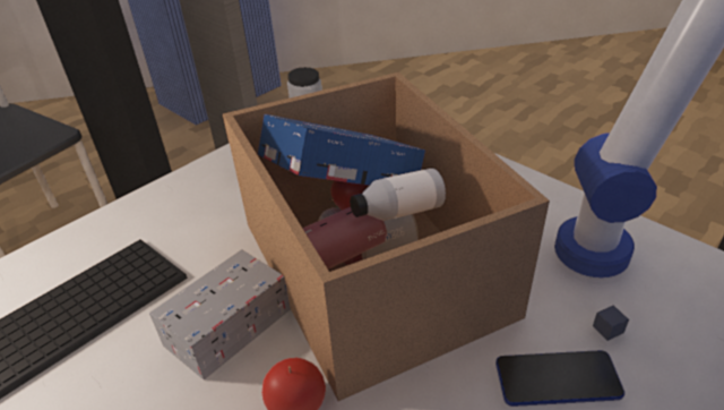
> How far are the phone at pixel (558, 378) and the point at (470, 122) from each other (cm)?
224.5 cm.
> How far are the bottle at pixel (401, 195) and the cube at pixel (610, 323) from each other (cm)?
34.2 cm.
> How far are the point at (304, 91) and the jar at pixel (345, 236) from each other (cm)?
50.9 cm.
